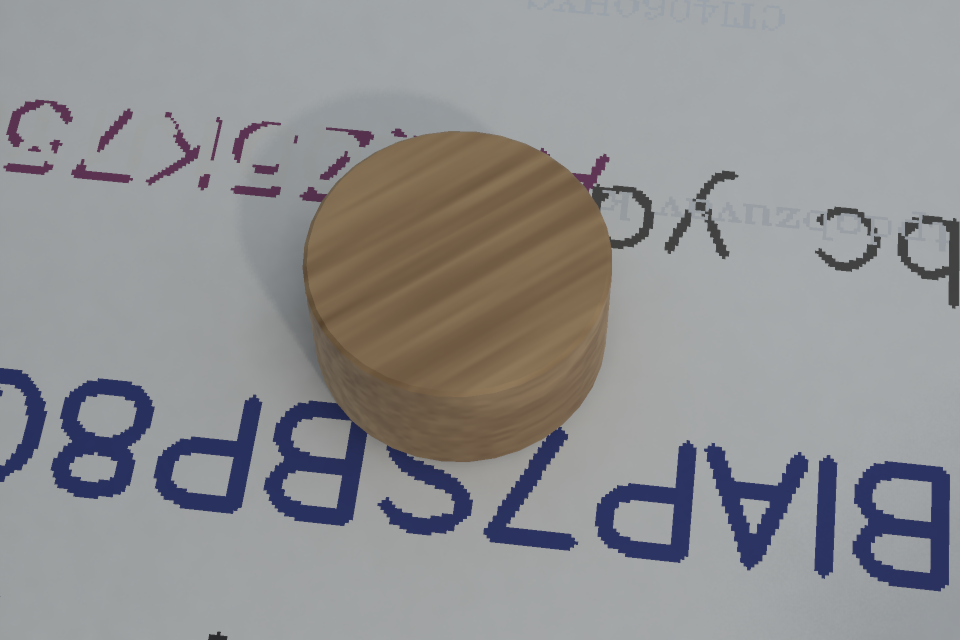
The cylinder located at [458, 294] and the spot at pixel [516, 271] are 1.1 cm apart.
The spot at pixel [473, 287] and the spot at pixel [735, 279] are 6.0 cm apart.
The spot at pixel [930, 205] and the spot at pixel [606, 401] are 7.7 cm apart.
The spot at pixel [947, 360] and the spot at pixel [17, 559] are 17.5 cm apart.
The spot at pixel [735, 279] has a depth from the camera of 38.8 cm.
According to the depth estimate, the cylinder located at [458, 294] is 35.5 cm from the camera.
